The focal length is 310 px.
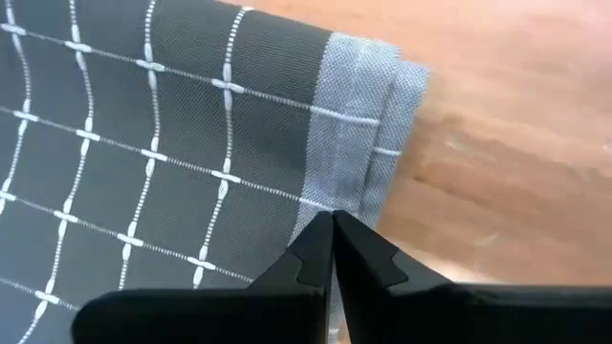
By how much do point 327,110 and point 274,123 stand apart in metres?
0.02

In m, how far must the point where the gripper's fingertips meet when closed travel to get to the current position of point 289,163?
0.03

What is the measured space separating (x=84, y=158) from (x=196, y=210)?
56mm

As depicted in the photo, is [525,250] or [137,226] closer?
[525,250]

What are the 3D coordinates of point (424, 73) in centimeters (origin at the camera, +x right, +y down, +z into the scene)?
(3.8, -3.3, 10.0)

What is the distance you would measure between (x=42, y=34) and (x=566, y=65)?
0.20m

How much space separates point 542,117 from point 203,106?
0.391 feet

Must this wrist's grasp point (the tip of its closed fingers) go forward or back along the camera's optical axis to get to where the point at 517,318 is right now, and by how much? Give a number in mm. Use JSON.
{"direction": "back", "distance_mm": 75}

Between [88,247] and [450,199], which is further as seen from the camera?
[88,247]

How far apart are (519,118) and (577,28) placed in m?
0.03

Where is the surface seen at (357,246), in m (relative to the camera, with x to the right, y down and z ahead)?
(0.012, 0.018, 0.076)

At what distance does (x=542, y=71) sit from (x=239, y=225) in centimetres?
12.0

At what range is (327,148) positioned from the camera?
0.11 metres

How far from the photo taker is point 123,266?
0.13 m

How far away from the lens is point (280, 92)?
0.11 metres

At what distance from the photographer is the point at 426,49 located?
0.11 meters

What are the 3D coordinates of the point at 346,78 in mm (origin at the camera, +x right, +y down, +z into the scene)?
(13, -31, 103)

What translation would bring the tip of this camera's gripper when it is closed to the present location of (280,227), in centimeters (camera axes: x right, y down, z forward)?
(-2.0, 0.2, 0.9)

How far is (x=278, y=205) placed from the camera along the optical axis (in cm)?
11.8

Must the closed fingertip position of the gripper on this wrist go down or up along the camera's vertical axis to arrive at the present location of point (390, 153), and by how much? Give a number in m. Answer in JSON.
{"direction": "up", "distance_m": 0.025}

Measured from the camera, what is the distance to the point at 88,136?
13.1cm

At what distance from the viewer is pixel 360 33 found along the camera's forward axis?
0.11 meters

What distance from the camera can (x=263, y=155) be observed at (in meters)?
0.12

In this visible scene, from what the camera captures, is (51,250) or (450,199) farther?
(51,250)

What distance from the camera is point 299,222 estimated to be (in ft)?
0.38
